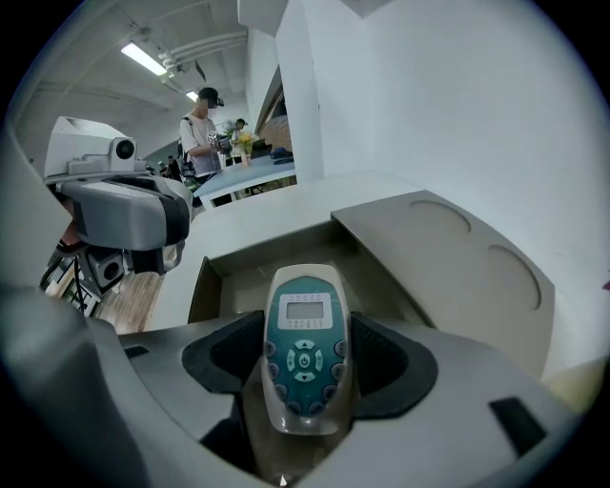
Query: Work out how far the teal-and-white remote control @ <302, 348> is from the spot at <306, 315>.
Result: Approx. 2.0cm.
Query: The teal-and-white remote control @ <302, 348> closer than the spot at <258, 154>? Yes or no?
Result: Yes.
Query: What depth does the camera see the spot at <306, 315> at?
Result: Approx. 8.6cm.
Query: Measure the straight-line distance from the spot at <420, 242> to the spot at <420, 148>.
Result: Approx. 33.9cm.
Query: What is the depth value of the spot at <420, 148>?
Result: Approx. 26.9cm.
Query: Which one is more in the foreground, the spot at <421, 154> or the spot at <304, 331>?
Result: The spot at <304, 331>.
